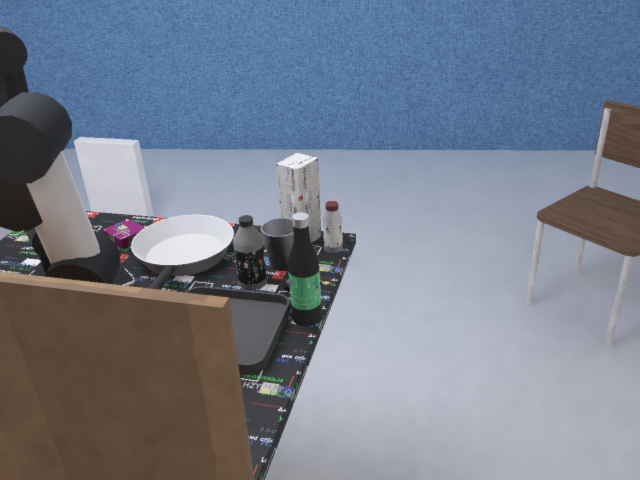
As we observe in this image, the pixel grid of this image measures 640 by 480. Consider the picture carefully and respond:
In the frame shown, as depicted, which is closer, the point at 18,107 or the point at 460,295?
the point at 18,107

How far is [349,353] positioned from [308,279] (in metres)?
1.443

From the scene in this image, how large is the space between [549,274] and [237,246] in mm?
2132

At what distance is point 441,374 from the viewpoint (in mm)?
2426

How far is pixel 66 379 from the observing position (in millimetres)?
826

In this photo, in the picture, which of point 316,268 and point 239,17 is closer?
point 316,268

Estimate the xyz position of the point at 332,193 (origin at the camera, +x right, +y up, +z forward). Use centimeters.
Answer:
(7.8, 29.1, 387.8)

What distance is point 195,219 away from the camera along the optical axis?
5.155 ft

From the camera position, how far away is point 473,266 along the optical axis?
3.086 meters

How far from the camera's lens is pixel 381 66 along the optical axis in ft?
13.690

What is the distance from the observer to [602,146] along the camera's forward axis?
265.8cm

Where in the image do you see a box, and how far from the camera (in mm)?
(300, 190), 1415 mm

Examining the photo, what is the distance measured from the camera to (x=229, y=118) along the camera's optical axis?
176.44 inches

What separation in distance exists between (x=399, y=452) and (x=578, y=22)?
306.7 cm

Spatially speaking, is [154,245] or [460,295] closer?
[154,245]

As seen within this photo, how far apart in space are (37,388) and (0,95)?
0.626m

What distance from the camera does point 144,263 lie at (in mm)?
1409

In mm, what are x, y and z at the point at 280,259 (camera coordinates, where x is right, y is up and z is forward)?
(-88, -44, 1389)
